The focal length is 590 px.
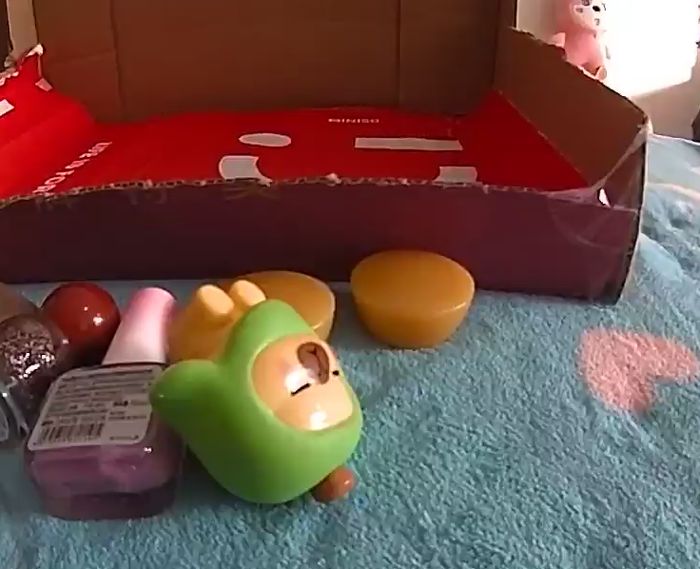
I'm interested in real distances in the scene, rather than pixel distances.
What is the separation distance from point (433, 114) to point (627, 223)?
0.267 m

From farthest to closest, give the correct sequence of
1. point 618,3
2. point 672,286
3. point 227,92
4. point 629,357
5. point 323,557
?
point 618,3 > point 227,92 > point 672,286 > point 629,357 > point 323,557

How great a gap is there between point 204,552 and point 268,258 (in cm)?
11.2

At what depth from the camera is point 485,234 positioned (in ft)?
0.616

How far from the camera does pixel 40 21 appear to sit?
391 millimetres

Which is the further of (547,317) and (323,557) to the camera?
(547,317)

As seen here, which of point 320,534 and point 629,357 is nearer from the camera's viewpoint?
point 320,534

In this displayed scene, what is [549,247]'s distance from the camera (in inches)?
7.46

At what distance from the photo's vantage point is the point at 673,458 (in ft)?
0.443

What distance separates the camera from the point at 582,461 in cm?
13.4

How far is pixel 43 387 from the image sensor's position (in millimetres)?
137

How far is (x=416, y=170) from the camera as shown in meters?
0.319

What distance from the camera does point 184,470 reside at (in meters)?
0.130

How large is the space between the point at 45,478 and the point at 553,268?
0.556 feet

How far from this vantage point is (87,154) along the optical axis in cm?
36.6

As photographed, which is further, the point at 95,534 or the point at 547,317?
the point at 547,317

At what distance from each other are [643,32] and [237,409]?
1615 mm

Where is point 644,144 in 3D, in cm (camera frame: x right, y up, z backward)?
(9.2, 4.9, -16.6)

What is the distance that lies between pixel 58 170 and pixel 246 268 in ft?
0.691

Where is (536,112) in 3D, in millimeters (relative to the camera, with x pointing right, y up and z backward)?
(100, 98, -301)

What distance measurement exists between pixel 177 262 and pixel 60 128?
264 millimetres

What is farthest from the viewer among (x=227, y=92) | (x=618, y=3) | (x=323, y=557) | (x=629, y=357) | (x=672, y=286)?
(x=618, y=3)

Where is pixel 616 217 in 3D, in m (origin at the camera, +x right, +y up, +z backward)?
(0.087, 0.026, -0.178)
